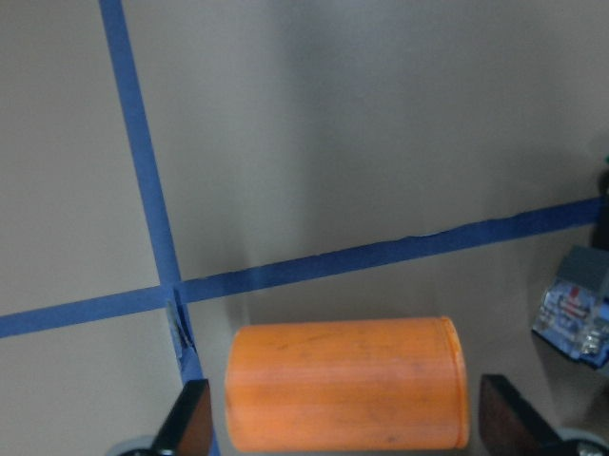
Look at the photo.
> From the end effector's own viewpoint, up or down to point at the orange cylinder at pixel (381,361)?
Up
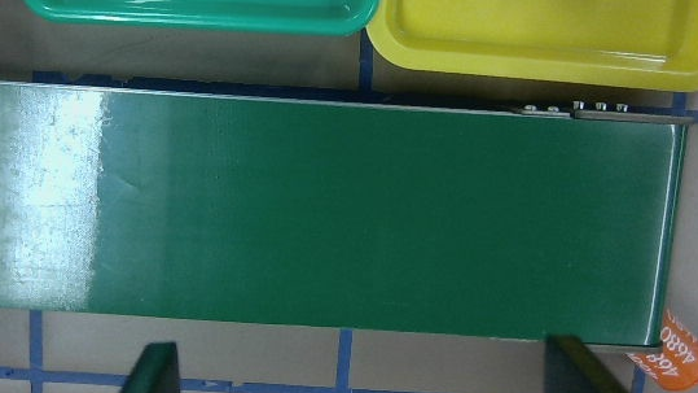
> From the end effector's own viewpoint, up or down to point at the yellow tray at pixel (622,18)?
Up
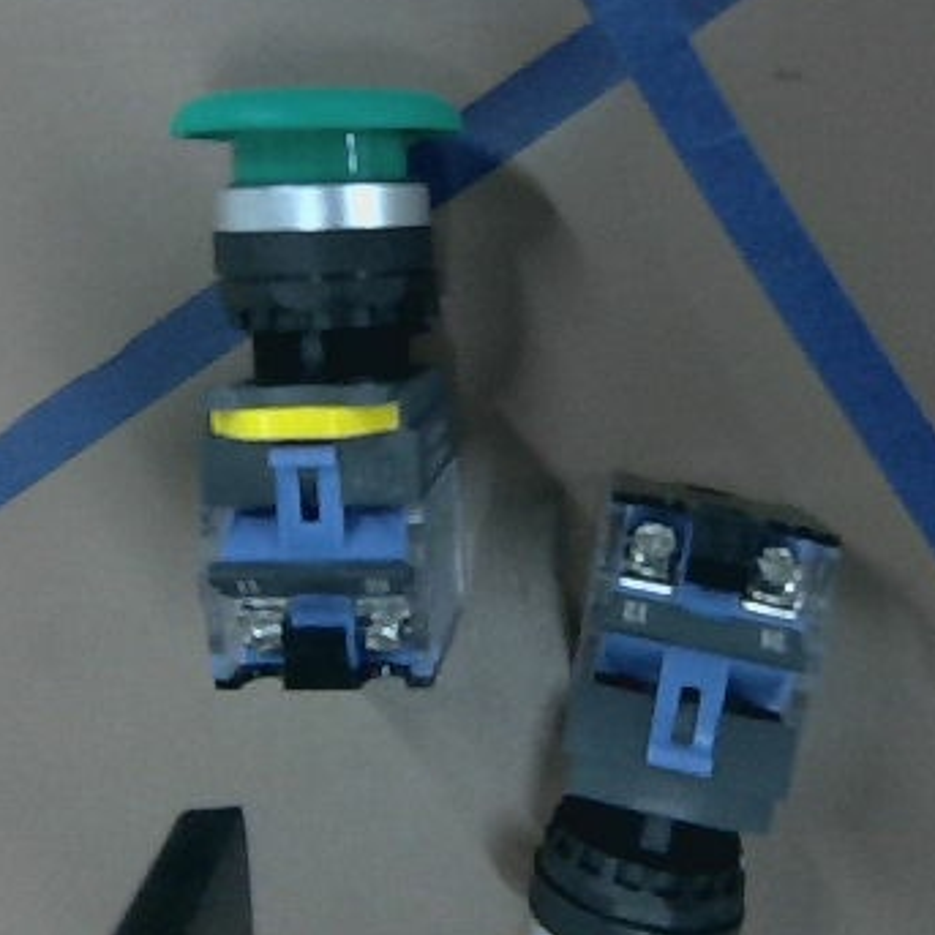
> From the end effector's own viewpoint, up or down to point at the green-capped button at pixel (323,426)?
Up
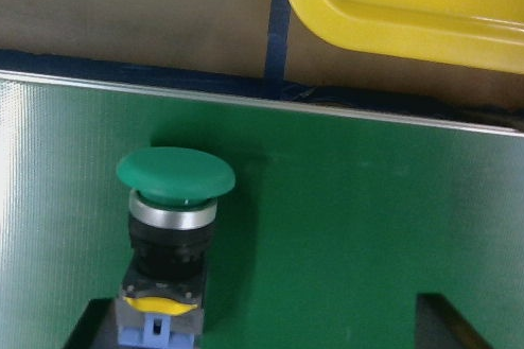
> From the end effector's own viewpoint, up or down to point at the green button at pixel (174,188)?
Up
